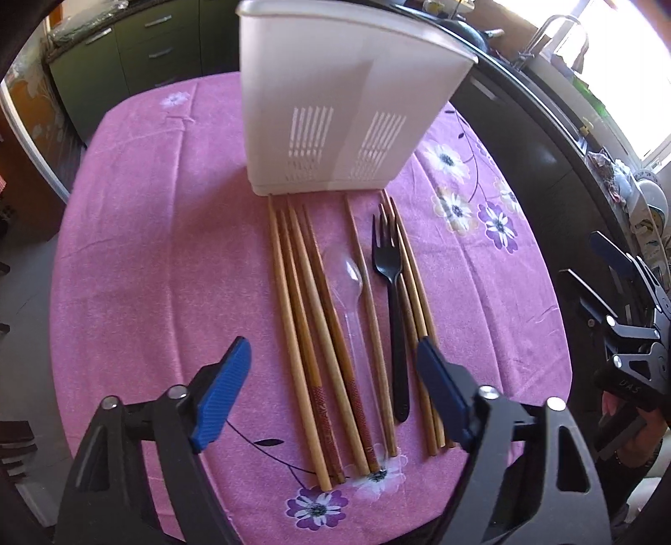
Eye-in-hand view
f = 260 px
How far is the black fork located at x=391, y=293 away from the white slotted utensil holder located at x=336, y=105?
about 0.145 m
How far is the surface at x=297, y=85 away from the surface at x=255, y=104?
about 0.027 m
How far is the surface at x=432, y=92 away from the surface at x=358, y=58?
about 0.059 m
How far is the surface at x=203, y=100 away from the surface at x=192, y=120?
about 0.049 m
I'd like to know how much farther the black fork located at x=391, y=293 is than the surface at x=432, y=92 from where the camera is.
about 0.075 m
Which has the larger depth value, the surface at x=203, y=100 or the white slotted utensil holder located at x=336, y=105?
the surface at x=203, y=100
